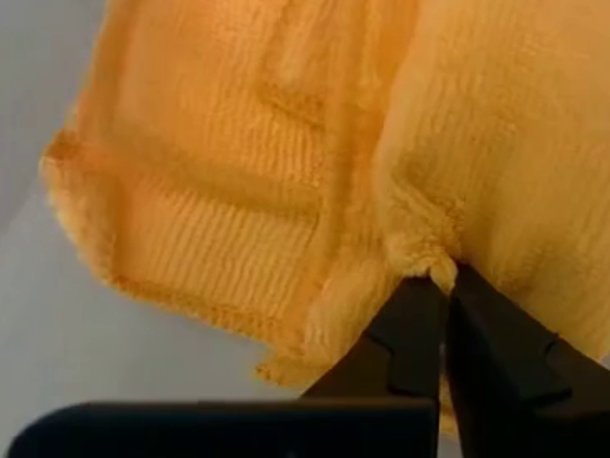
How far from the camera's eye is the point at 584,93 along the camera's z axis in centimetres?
8.5

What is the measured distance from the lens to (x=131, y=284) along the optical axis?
111 mm

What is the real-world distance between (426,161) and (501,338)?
0.033m

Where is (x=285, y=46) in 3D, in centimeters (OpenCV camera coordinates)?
(-0.4, -3.6, 10.8)

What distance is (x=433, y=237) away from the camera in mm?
92

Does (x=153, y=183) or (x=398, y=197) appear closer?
(x=398, y=197)

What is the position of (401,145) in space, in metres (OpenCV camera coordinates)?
(0.017, -0.014, 0.092)

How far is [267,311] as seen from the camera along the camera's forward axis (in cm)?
10.5

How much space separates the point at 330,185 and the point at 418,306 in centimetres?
3.0

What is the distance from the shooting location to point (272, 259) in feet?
0.346

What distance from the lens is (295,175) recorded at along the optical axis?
10.6 cm

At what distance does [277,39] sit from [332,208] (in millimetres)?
36

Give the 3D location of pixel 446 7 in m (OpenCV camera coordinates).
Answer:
(0.025, -0.039, 0.091)

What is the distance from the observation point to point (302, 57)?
0.352ft

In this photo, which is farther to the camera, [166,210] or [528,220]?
[166,210]

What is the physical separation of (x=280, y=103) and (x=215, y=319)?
1.71 inches

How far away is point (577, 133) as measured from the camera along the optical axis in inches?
3.32

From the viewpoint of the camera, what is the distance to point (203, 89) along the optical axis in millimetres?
112

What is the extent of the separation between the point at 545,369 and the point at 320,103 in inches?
2.56

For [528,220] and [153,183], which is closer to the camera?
[528,220]
